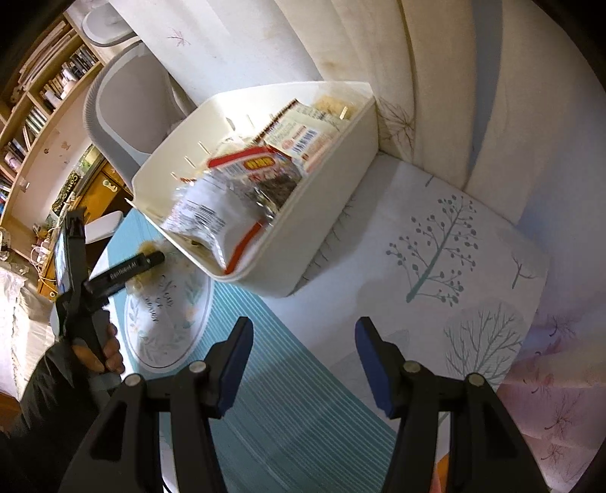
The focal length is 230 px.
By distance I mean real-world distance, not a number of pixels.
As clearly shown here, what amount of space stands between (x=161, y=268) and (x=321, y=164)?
28.1 centimetres

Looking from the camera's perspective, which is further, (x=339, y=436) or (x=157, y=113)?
(x=157, y=113)

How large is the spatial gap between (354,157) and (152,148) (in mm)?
554

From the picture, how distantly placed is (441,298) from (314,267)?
124 millimetres

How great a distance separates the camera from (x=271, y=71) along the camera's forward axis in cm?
23.8

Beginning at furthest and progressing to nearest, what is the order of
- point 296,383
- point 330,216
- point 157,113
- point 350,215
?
1. point 157,113
2. point 350,215
3. point 330,216
4. point 296,383

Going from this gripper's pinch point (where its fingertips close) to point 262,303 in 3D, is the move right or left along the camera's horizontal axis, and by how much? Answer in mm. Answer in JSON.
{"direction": "left", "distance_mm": 42}

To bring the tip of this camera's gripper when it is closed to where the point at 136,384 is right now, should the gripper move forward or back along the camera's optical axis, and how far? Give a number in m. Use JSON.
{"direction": "back", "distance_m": 0.070}

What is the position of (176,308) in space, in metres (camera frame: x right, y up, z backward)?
(-0.164, -0.060, -0.262)

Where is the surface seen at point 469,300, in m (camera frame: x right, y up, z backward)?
(0.146, -0.035, -0.165)

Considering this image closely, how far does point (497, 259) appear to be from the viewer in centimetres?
16.7

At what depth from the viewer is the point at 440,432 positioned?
0.13 meters

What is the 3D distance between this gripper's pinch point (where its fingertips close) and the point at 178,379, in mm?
78

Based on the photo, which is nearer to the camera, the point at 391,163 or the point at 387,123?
the point at 387,123

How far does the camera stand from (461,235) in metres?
0.19

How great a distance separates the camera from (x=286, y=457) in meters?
0.16

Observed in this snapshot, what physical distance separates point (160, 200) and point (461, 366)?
474 mm

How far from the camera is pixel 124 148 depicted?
0.35m

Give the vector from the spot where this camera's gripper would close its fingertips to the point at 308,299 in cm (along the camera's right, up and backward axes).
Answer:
(0.3, 0.1, -8.6)

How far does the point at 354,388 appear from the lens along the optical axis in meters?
0.17

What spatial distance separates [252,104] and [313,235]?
28.0cm

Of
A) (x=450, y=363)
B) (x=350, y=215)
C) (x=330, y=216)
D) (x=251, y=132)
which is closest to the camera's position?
(x=450, y=363)

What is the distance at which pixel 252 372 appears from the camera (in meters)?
0.20

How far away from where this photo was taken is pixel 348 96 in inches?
8.58

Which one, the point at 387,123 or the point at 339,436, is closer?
the point at 339,436

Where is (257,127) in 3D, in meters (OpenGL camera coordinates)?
(-0.083, 0.241, -0.364)

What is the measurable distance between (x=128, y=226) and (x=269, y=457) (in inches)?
19.92
